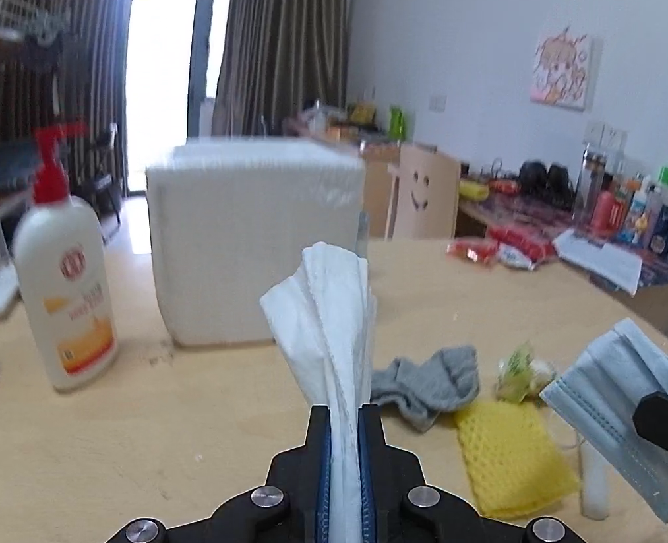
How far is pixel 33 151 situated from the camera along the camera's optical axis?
2.479m

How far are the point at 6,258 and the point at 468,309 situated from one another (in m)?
2.079

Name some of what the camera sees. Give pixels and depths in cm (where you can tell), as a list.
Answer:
- small wrapped packet (521, 375): 28.2 cm
- big white box (254, 243): 31.7 cm
- tabletop (76, 480): 19.6 cm
- grey sock (429, 384): 28.1 cm
- lotion bottle (66, 276): 24.5 cm
- yellow foam net (512, 457)

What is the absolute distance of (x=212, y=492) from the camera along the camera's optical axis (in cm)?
21.0

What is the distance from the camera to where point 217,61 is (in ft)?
10.583

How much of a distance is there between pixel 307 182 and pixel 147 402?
0.209 m

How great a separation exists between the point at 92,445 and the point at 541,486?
0.301m

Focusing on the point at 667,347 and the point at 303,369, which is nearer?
the point at 303,369

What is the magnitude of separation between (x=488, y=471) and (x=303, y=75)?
3.677m

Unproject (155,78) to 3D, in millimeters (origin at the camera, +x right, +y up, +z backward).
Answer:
(-1593, 1770, -3124)

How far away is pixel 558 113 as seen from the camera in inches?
51.04

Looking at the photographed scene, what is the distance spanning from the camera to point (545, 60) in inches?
51.39

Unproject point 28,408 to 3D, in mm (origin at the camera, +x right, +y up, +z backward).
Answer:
(-243, -100, -240)

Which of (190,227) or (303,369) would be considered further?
(190,227)

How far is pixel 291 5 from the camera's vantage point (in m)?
3.046

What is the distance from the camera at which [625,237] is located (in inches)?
37.10

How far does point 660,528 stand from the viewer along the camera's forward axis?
0.575ft
